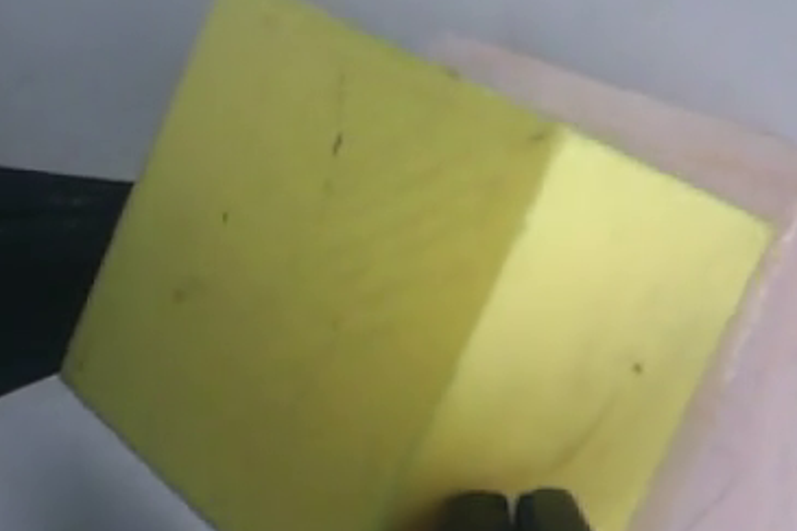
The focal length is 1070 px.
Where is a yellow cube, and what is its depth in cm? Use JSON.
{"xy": [383, 293], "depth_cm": 11.8}
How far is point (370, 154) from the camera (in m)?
0.123
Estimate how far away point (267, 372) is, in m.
0.127
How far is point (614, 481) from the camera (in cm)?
14.5
